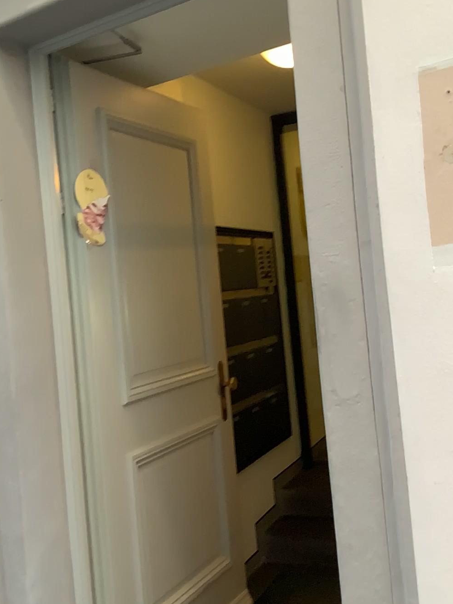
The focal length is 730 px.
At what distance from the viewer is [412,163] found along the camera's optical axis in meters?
1.44

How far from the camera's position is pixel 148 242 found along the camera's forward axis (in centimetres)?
286

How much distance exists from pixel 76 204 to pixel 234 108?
2118mm

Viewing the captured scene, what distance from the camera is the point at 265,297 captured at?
4.32 m

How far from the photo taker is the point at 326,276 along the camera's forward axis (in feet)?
5.24

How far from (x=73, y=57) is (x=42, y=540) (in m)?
1.61

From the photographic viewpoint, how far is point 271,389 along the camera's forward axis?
431cm

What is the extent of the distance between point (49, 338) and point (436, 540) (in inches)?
53.8

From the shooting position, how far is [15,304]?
2247 mm

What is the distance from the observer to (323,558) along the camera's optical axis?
3.88 metres

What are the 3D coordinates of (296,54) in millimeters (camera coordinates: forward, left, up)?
(1630, -157, 559)

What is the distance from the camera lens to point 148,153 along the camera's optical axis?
115 inches

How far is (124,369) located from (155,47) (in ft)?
3.86

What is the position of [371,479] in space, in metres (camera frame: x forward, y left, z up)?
(1.57, -0.31, -0.37)

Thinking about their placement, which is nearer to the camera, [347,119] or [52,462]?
[347,119]

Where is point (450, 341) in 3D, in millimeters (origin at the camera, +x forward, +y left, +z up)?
(1424, -431, -76)

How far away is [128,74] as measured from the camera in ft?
9.12

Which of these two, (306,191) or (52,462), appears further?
(52,462)

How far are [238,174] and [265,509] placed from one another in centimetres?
194

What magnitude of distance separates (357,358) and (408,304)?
0.56 feet
